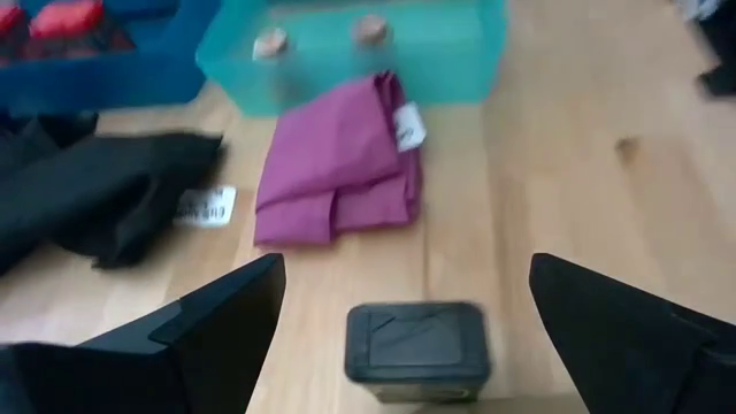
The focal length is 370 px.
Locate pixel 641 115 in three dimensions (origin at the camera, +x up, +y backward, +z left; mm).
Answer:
(74, -285, -209)

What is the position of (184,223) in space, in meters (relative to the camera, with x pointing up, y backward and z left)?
(-0.011, -0.302, 0.152)

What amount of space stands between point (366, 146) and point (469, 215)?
8.8cm

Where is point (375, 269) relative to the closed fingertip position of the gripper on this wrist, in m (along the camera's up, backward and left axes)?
(-0.021, -0.145, 0.007)

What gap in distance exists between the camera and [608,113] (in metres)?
0.292

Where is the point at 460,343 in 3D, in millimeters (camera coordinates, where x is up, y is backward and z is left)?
(-51, -144, -35)

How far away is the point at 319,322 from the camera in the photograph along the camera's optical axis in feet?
0.794

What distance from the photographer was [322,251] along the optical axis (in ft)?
0.883

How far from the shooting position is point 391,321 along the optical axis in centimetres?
15.4

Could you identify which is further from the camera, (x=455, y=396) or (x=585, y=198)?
(x=585, y=198)

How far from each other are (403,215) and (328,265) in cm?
6.3

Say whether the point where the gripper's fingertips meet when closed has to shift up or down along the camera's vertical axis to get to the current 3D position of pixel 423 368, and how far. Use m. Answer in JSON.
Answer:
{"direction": "down", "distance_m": 0.041}

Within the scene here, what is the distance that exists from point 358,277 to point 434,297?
2.06 inches

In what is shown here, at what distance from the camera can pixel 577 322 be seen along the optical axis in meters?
0.086

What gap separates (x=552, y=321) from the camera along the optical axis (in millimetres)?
96

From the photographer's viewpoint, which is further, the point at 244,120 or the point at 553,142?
the point at 244,120

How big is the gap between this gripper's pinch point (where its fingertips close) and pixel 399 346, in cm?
5.2

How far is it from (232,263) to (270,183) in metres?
0.066

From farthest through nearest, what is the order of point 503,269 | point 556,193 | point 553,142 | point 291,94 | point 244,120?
point 244,120 > point 291,94 > point 553,142 > point 556,193 > point 503,269

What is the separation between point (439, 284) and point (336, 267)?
72 mm

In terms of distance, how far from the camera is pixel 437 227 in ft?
0.866

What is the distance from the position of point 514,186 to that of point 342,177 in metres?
0.125

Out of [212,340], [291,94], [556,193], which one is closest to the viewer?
[212,340]

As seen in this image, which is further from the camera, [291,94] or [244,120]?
[244,120]

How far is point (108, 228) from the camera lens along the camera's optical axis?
0.907 ft

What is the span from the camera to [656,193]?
0.250m

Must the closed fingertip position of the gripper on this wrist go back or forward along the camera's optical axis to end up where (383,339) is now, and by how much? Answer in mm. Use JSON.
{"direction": "forward", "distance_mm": 41}
